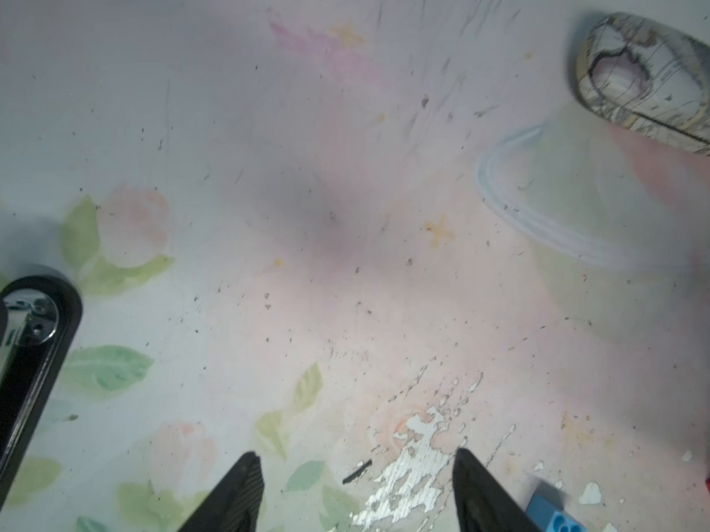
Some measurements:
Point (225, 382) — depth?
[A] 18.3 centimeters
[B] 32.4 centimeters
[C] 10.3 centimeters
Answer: A
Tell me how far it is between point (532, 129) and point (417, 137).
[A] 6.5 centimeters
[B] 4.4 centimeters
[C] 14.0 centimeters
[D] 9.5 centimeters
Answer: D
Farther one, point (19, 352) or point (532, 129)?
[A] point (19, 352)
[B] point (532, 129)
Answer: B
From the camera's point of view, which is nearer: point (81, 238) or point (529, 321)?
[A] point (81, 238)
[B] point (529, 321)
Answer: A
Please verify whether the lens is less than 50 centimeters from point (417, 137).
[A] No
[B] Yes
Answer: B
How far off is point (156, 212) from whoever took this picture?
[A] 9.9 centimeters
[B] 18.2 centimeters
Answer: B
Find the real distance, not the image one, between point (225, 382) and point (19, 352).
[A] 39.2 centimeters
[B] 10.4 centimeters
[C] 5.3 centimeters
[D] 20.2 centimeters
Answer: B
